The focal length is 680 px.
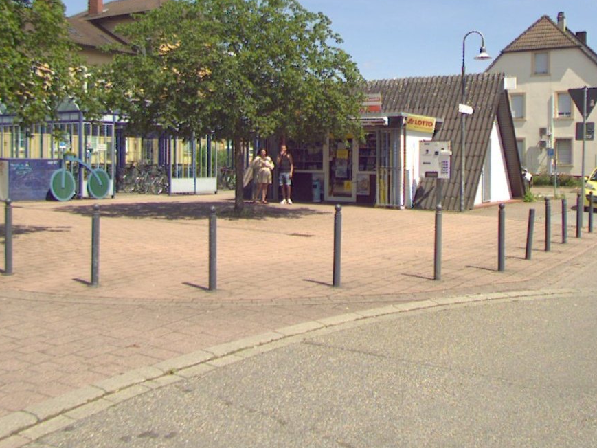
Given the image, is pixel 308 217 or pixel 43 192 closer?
pixel 308 217

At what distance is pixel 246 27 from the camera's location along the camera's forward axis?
1526 cm

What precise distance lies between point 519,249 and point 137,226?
24.0 feet

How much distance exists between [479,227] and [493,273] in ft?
21.6

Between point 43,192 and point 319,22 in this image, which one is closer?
point 319,22

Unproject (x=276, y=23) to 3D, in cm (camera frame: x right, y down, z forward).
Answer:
(-55, -485, 1685)

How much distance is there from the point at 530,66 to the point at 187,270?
42.3 metres

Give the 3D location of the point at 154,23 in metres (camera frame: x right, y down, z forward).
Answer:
(-3.39, -4.52, 15.70)

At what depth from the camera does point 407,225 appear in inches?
599

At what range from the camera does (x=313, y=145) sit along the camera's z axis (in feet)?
59.5

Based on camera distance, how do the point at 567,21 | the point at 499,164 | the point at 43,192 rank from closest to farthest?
1. the point at 43,192
2. the point at 499,164
3. the point at 567,21

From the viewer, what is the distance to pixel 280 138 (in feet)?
61.6

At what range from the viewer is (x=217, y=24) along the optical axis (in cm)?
1800

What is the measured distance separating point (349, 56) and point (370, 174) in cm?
533

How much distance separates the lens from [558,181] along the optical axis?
41.2m

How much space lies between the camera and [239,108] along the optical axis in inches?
597

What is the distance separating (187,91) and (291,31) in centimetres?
281

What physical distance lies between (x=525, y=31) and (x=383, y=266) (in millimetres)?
41802

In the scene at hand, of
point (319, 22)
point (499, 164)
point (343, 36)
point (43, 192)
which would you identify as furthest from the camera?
point (499, 164)

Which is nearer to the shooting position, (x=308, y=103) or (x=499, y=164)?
(x=308, y=103)

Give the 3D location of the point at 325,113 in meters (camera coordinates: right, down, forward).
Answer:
(0.66, -2.57, 16.22)

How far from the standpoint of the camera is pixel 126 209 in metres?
17.7

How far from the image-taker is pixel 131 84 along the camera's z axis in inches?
626
